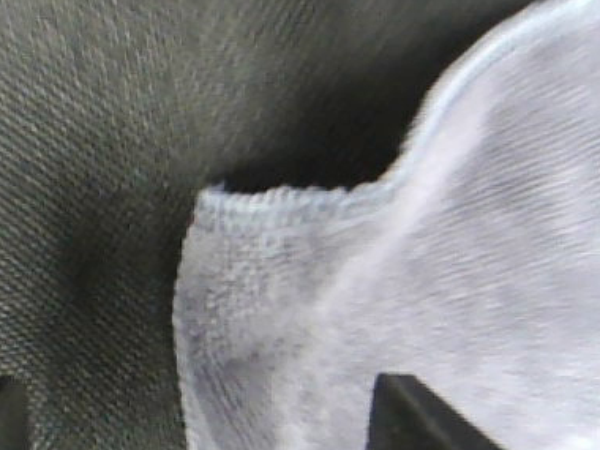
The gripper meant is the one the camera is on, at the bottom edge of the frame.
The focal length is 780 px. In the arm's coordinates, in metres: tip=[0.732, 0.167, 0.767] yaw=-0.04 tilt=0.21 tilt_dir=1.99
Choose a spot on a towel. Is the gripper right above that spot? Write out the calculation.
Towel: at (326, 341)
Where the gripper would land: (209, 357)
Gap right in the picture ~ 0.022 m
Gap up in the picture ~ 0.005 m
Picture right, in the arm's axes = (cos(yaw), sin(yaw)) = (cos(-0.04), sin(-0.04)) = (0.999, -0.040)
Picture up, in the arm's axes = (-sin(yaw), cos(yaw)) = (0.040, 0.999)
Move = gap right * picture right + gap up * picture up = 0.022 * (0.999, -0.040) + 0.005 * (0.040, 0.999) = (0.022, 0.004) m
New position = tip + move = (0.732, 0.167) + (0.022, 0.004) = (0.754, 0.171) m
Length of the move = sqrt(0.022**2 + 0.004**2) = 0.022 m
Lined up (within 0.02 m)? 0.022 >= 0.02, so no
